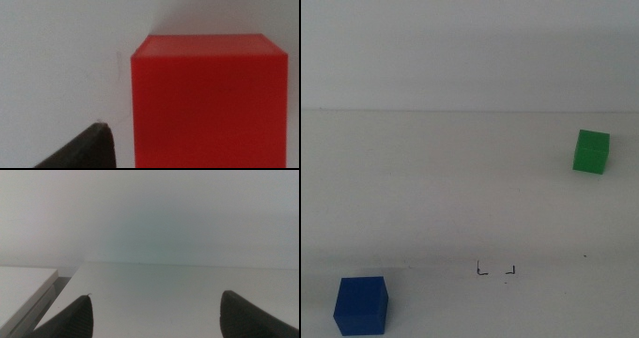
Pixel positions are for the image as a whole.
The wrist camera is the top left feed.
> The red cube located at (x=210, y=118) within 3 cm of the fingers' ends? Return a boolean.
true
